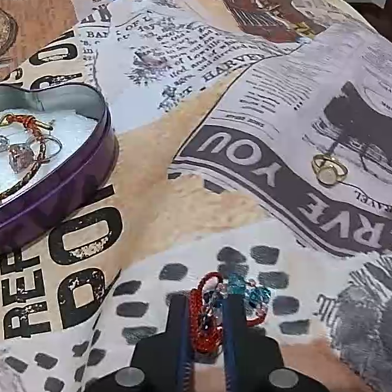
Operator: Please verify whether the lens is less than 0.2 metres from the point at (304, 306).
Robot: yep
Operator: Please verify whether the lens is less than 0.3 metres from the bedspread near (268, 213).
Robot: yep
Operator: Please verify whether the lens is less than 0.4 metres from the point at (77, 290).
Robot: yep
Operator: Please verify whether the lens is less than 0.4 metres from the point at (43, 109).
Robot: yep
